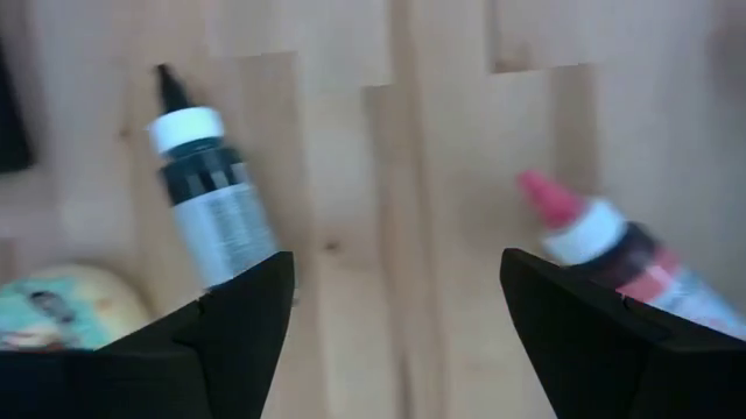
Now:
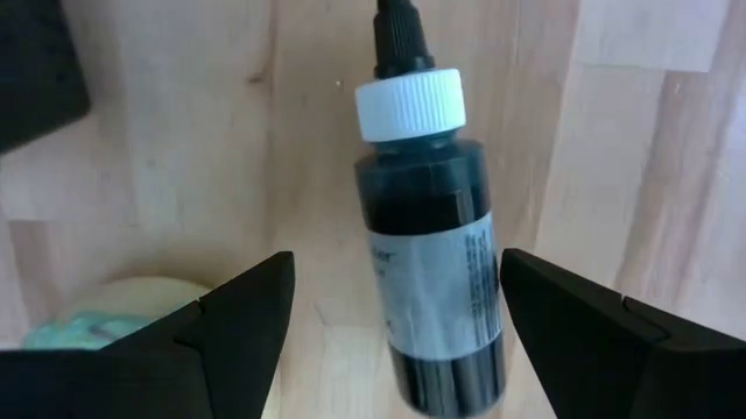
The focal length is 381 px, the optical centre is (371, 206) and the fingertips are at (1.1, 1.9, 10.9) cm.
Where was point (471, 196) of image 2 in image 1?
[224, 171]
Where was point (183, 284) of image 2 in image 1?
[102, 271]
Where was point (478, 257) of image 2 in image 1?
[234, 207]
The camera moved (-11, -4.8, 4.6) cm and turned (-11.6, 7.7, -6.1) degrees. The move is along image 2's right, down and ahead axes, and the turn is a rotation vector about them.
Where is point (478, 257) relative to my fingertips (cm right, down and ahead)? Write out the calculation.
Same point in image 1: (234, 207)
Lens distortion: small
Without the rotation = (234, 207) rotated by (11.6, -7.7, 6.1) degrees = (173, 108)
Disparity in x = 173 − 478 = -305 px
Pixels from centre = 173 − 371 = -198 px
Depth = (focal length × move right − pixels from centre × move ahead) / disparity = (381 × (-11) − (-198) × 4.6) / (-305) = (-4191 − (-910.8)) / (-305) = -3280.2 / (-305) = 10.8 cm
Right of the camera = (x − centre x) × depth / focal length = (478 − 371) × 10.8 / 381 = 3.0 cm
Down from the camera = (y − centre y) × depth / focal length = (257 − 206) × 10.8 / 381 = 1.4 cm
Offset = (right, down, depth) − fingertips = (3.0, 1.4, 10.8) − (1.1, 1.9, 10.9) = (1.9, -0.5, -0.1) cm
Between the fingers? yes
